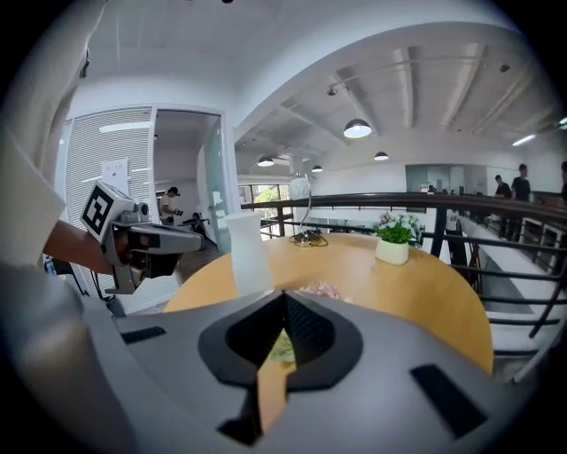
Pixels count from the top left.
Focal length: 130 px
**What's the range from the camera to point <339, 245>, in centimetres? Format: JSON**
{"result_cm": 62.2}

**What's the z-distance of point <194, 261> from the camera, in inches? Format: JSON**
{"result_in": 89.5}

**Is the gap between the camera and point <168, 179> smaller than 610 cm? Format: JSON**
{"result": true}

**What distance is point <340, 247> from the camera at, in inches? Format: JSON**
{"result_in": 23.0}

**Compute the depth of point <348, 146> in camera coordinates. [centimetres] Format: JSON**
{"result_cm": 463.3}

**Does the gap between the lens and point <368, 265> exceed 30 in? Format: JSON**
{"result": false}

